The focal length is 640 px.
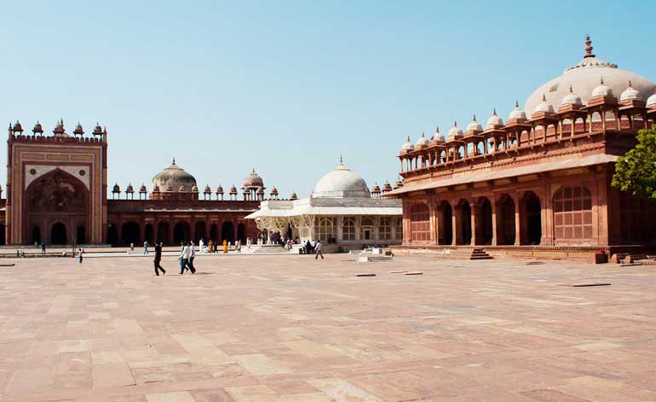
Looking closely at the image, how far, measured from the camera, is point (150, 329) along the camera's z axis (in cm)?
850

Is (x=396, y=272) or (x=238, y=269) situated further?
(x=238, y=269)

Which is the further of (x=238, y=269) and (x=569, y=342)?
(x=238, y=269)

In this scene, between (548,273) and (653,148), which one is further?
(653,148)

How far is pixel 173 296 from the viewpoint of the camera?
42.4ft

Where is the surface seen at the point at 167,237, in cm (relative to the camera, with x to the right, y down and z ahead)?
(-1721, 393, 6819)

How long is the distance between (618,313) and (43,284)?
540 inches

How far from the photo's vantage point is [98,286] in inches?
622

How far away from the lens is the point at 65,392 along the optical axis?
17.0 ft

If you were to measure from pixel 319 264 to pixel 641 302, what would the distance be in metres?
17.8

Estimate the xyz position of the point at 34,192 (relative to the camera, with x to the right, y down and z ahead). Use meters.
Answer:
(-27.51, -0.80, 59.62)

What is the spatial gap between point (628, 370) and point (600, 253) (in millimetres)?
20059

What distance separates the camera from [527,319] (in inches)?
351

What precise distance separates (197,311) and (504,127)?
2609cm

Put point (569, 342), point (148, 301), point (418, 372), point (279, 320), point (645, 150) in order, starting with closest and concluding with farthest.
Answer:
1. point (418, 372)
2. point (569, 342)
3. point (279, 320)
4. point (148, 301)
5. point (645, 150)

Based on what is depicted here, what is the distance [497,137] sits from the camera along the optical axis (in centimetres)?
3441

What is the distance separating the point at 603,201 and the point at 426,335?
2032 cm

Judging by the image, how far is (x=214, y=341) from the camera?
24.3ft

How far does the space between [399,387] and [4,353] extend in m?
4.36

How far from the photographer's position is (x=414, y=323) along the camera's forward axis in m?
8.77

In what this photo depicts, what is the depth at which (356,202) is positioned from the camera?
48.3 metres

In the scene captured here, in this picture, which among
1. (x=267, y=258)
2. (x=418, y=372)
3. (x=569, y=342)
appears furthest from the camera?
(x=267, y=258)

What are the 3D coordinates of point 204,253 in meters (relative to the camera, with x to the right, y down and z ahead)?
(-8.81, 3.69, 45.22)
